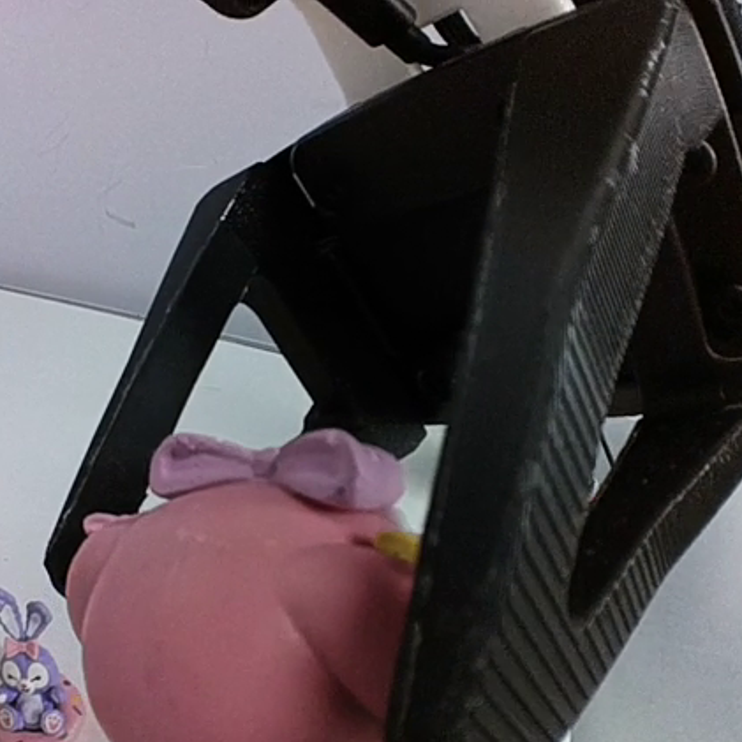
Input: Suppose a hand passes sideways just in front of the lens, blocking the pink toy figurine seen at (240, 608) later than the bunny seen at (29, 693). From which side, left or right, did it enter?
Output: left
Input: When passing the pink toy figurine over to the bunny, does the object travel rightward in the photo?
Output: no
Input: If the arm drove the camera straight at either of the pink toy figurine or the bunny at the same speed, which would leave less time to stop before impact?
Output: the pink toy figurine
